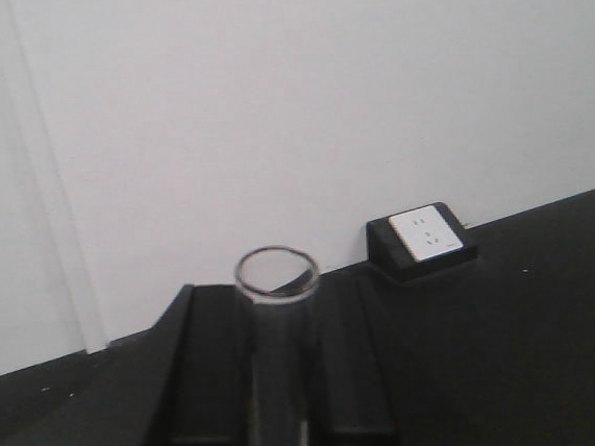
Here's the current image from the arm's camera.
How far into the scene is the spot at pixel (160, 23), counting from the camera in inches?
=> 23.6 in
So which is further, the spot at pixel (139, 66) or the spot at pixel (449, 430)?
=> The spot at pixel (139, 66)
How far back from the lens is the spot at pixel (154, 283) in inches?
=> 27.9 in
Is the spot at pixel (54, 110) more in the foreground than the spot at pixel (355, 205)?
=> Yes
If I'm looking through this camera, how far away is the spot at pixel (56, 127) in inches?
=> 23.1 in
